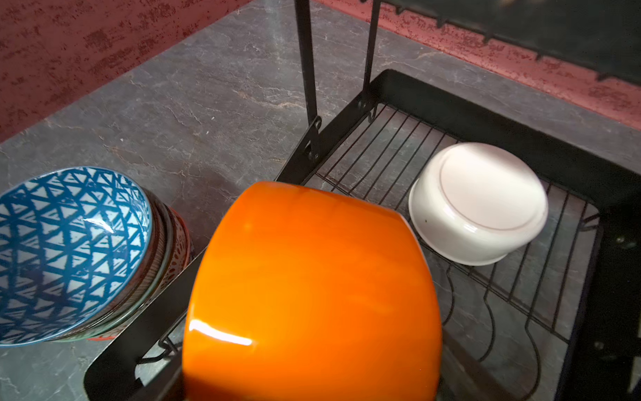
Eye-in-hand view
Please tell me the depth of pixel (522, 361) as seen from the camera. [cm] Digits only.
19.7
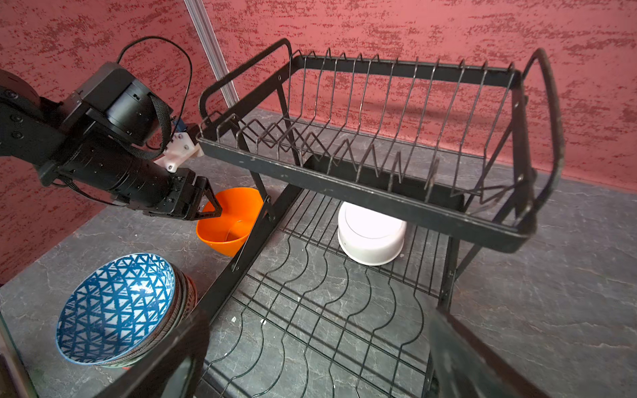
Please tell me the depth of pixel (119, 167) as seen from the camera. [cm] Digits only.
25.8
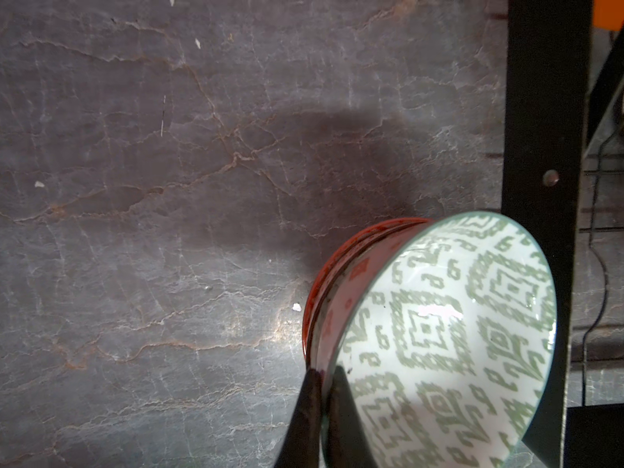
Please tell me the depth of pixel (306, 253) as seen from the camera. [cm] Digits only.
19.1
